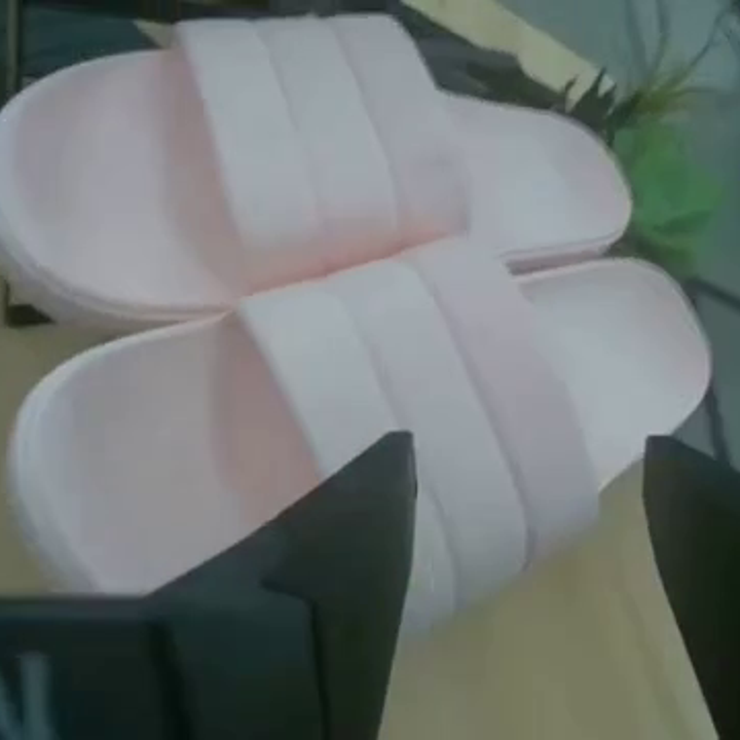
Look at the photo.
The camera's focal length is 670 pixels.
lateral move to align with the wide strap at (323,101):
0.05 meters to the left
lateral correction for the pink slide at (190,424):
left
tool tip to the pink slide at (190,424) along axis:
0.05 meters
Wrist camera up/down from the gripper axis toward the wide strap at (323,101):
up
